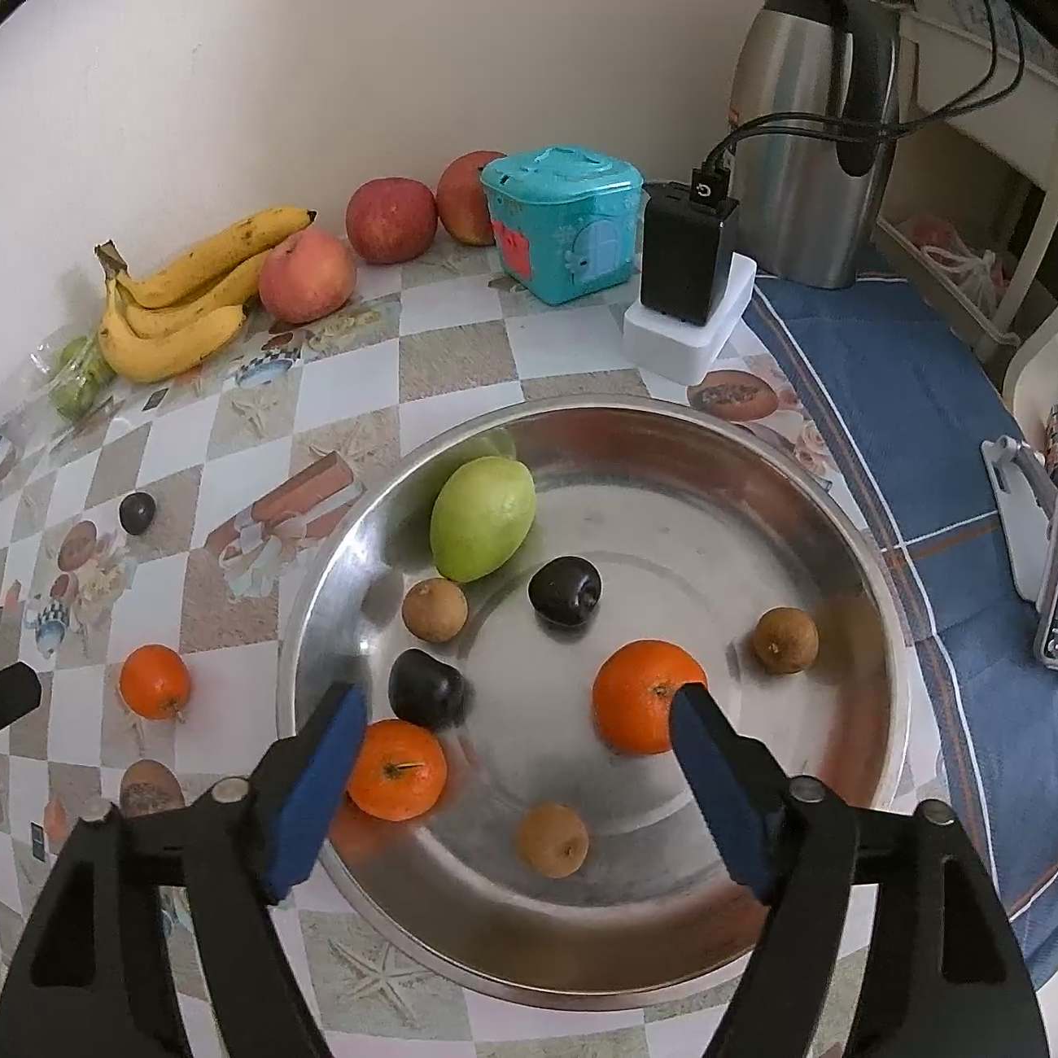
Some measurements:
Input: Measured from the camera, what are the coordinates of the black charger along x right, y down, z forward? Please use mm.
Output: (76, -149, 174)
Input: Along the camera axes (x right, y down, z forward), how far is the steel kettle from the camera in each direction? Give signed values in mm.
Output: (191, -266, 227)
